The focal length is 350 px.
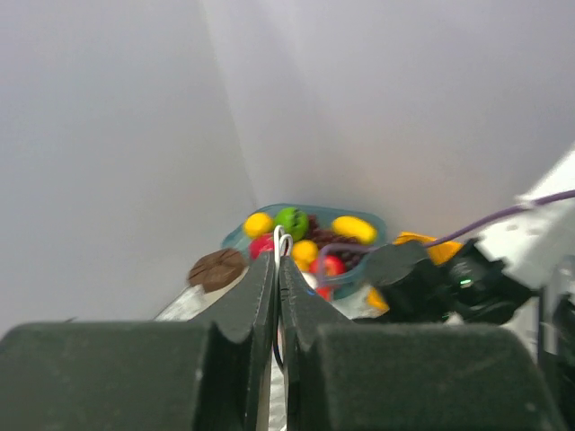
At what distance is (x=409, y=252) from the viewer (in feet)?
1.200

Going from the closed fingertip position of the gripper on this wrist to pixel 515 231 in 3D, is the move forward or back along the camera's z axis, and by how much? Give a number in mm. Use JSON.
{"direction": "forward", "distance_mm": 207}

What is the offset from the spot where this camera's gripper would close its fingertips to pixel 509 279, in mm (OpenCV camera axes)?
(232, 43, 202)

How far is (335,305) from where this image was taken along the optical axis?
0.726m

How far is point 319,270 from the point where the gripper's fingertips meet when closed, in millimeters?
581

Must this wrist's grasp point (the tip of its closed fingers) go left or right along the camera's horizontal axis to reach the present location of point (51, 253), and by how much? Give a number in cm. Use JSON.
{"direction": "left", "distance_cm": 41.3}

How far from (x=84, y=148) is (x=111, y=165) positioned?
6.3 cm

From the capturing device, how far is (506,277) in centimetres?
35.0

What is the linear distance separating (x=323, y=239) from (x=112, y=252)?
455 mm

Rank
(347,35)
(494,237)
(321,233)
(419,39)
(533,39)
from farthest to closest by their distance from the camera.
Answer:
(321,233) > (347,35) > (419,39) > (533,39) > (494,237)

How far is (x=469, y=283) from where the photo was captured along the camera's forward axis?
370 millimetres

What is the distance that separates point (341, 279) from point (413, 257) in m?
0.323

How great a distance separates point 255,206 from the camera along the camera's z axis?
1103 millimetres

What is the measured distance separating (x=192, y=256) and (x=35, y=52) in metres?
0.535

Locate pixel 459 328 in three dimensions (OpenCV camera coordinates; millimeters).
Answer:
(17, 10, 33)

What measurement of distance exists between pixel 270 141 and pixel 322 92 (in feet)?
0.686

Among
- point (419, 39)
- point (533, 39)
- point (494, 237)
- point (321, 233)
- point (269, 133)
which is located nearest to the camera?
point (494, 237)

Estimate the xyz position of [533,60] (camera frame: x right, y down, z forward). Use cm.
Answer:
(40.9, -25.6, 56.4)

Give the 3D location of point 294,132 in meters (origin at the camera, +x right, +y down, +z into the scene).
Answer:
(0.035, -0.216, 0.883)

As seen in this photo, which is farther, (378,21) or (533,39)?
(378,21)

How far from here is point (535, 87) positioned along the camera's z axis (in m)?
0.581

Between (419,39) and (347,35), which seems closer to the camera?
(419,39)

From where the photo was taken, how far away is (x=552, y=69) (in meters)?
0.558

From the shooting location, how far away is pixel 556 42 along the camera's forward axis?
0.538m

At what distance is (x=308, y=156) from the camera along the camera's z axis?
0.898 meters

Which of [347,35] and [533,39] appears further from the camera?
[347,35]

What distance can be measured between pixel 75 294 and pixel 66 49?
1.473 feet
